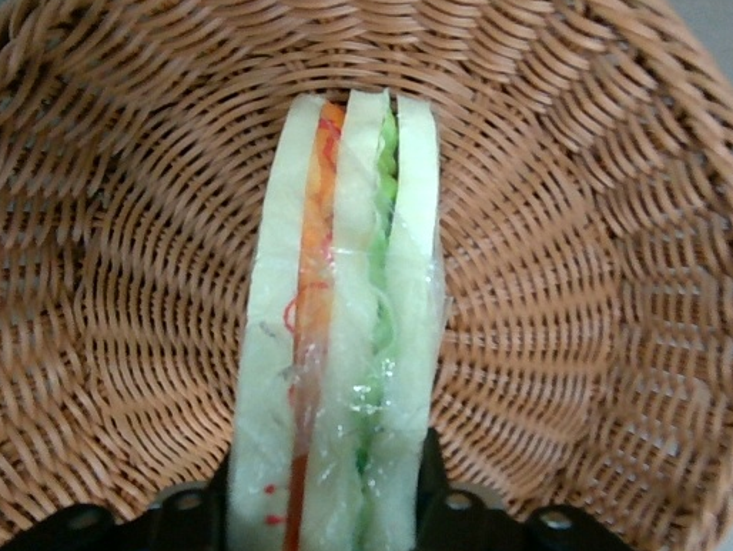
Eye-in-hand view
Please report the distance between the lens and pixel (187, 164). (in cm) Leave out the unit.
Answer:
21.0
In terms of distance to the camera, which is greater: pixel (529, 330) or pixel (116, 30)?
Answer:
pixel (529, 330)
Of the two, pixel (524, 52) and pixel (287, 544), which one is farther back?
Answer:
pixel (524, 52)
What's the depth of pixel (391, 343) in this frame (cm)? Leave out the unit.
Answer:
14.5
